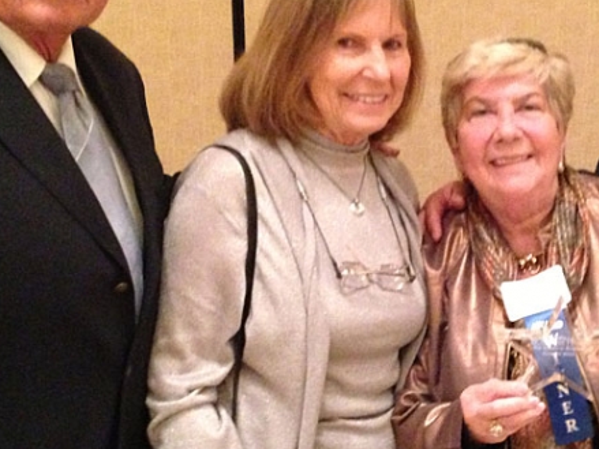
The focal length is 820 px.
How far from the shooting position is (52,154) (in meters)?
1.23

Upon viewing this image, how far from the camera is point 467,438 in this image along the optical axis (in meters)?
1.32

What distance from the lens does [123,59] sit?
1.61m

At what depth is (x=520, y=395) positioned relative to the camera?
4.11 ft

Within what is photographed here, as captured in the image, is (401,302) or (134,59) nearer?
(401,302)

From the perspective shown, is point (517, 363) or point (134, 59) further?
point (134, 59)

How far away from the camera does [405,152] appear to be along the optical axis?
249 centimetres

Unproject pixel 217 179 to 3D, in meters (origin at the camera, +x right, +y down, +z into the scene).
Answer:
(-0.13, -0.07, 1.37)

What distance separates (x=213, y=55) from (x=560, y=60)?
1.22 meters

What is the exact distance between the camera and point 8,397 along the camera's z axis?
4.00 feet

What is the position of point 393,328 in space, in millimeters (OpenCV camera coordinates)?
(165, 181, 1412)

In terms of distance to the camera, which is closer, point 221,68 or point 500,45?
point 500,45

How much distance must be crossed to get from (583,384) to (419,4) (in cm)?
142

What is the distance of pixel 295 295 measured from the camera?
134 cm

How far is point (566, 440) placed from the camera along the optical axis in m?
1.29

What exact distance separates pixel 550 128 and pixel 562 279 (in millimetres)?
274

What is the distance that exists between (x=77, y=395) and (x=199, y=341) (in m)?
0.20

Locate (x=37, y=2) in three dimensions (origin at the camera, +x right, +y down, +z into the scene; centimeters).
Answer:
(-37, -32, 124)

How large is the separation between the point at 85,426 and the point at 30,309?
214 mm

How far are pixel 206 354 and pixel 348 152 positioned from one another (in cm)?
45

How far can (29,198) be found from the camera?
1194mm
